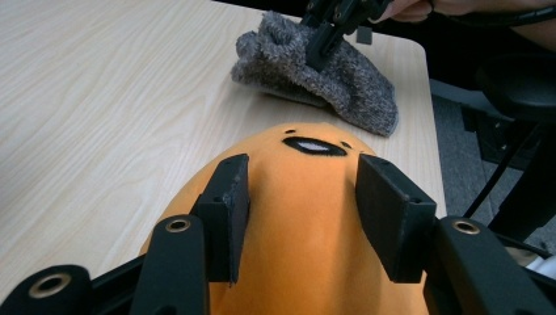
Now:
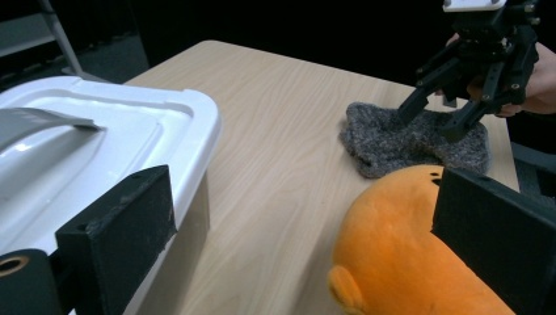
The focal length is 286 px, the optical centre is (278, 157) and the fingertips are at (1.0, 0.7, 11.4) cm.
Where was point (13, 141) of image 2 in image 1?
out of view
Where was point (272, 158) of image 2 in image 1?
[115, 134]
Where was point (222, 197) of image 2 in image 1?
[20, 207]
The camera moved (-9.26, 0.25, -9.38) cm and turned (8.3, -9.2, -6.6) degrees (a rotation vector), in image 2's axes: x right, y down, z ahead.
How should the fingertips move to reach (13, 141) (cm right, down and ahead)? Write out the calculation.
Match in image 1: out of view, so can't triangulate
Estimated depth ~ 13.9 cm
Right of the camera = (x - centre x) * depth / focal length = (13 - 278) * 13.9 / 286 = -12.9 cm
Down from the camera = (y - centre y) * depth / focal length = (141 - 157) * 13.9 / 286 = -0.8 cm
Offset = (right, down, depth) - fingertips = (-12.9, -0.8, 13.9) - (1.0, 0.7, 11.4) = (-13.9, -1.5, 2.5) cm
Between the fingers? no
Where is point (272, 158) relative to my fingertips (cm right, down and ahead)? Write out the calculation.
Match in image 1: (115, 134)
Lens distortion: small
With the camera's turn undone = (115, 134) rotated by (-8.3, 9.2, 6.6) degrees = (173, 161)
Shift in x = 173 - 272 = -99 px
Pixels from centre = 173 - 278 = -105 px
Depth = (focal length * move right - pixels from centre * move ahead) / shift = (286 * (-9.26) - (-105) * (-9.38)) / (-99) = (-2648.36 - 984.9) / (-99) = -3633.26 / (-99) = 36.7 cm
Right of the camera = (x - centre x) * depth / focal length = (272 - 278) * 36.7 / 286 = -0.8 cm
Down from the camera = (y - centre y) * depth / focal length = (158 - 157) * 36.7 / 286 = 0.1 cm
Offset = (right, down, depth) - fingertips = (-0.8, 0.1, 36.7) - (1.0, 0.7, 11.4) = (-1.8, -0.6, 25.3) cm
Between the fingers? no
